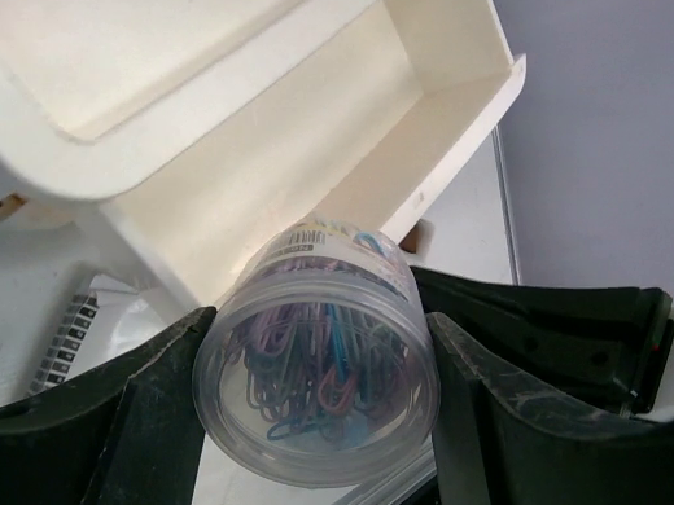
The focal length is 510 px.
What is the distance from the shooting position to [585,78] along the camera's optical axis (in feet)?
2.073

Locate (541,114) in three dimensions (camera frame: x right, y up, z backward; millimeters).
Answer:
(274, 185, -683)

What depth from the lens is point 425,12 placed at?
314mm

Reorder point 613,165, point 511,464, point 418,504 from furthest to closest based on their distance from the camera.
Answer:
point 613,165
point 418,504
point 511,464

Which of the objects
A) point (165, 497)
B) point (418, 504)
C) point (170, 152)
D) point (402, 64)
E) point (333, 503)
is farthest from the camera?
point (418, 504)

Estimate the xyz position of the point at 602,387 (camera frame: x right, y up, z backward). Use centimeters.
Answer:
(11.6, -5.9, -22.0)

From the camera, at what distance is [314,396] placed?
0.122 m

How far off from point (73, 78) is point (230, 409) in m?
0.097

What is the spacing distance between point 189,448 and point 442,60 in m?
0.291

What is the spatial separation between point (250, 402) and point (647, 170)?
0.641 metres

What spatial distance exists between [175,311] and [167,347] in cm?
9.5

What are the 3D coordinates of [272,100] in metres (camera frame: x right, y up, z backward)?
(-0.035, 0.082, -0.278)

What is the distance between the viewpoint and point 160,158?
5.70 inches

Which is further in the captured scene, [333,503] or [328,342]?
[333,503]

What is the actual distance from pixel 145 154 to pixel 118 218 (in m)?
0.034

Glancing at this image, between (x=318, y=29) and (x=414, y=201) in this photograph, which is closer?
(x=318, y=29)

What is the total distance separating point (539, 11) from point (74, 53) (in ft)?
2.169

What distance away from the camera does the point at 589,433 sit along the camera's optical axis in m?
0.061

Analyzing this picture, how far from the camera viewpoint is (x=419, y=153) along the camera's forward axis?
0.937 feet

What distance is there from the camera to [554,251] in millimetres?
722

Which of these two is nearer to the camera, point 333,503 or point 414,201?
point 414,201

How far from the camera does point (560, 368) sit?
0.233m

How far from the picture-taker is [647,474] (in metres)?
0.046
